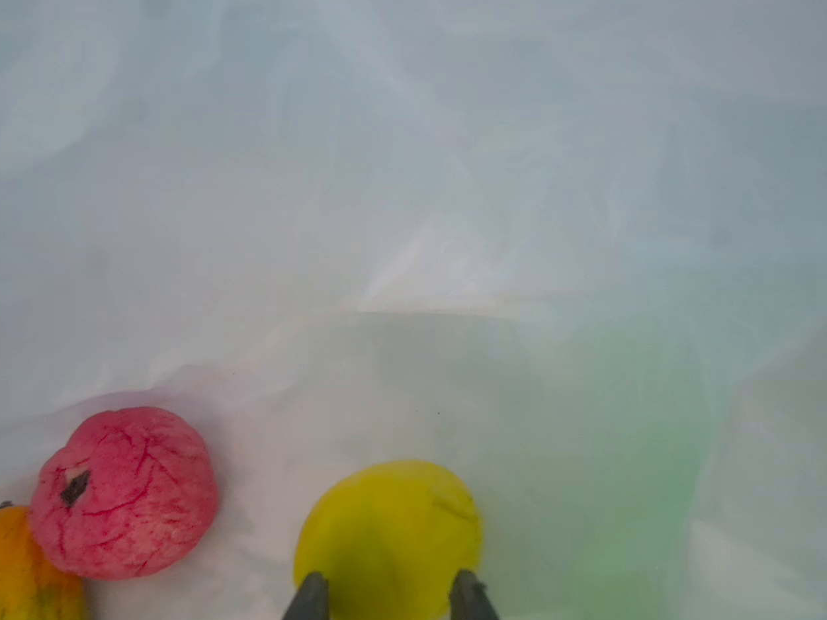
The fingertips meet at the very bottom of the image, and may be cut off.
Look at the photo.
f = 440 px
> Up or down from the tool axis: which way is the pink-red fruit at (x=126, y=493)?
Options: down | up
down
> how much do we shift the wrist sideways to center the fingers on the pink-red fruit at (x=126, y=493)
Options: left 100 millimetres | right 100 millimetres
left 100 millimetres
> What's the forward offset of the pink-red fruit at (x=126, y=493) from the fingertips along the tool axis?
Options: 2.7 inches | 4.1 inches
2.7 inches
